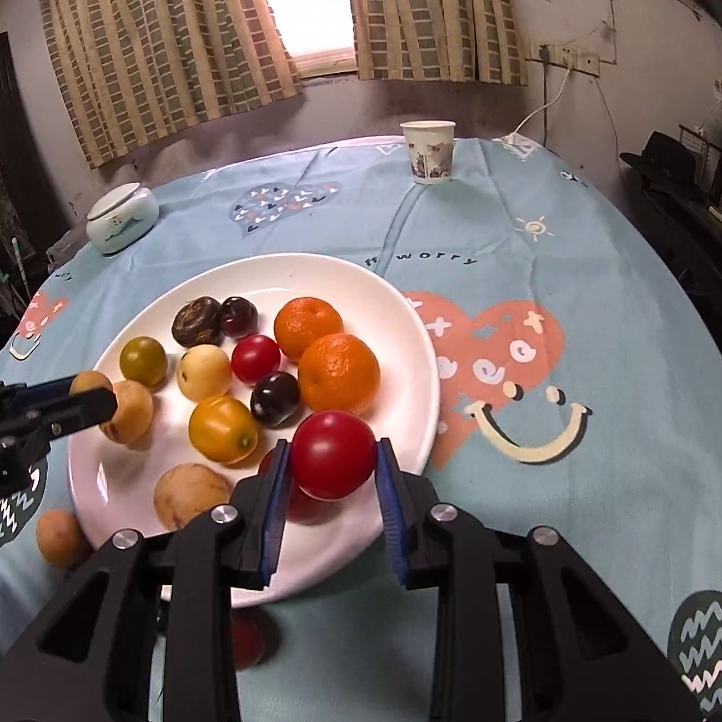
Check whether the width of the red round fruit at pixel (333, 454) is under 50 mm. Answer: yes
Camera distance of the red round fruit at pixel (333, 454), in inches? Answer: It's roughly 4.2 in from the lens.
